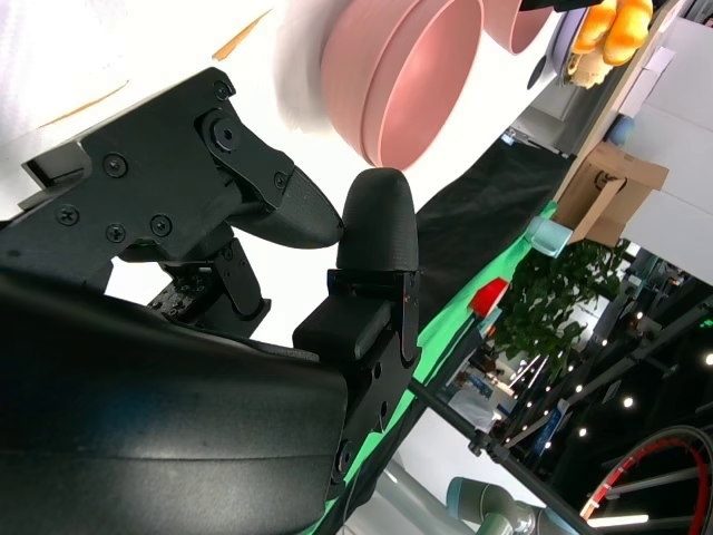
distance from camera to the point at (691, 175) = 1.9 metres.
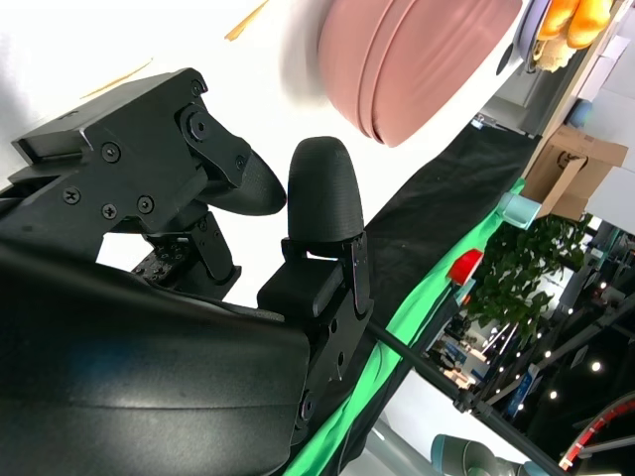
distance from camera to the point at (512, 320) = 3.4 metres.
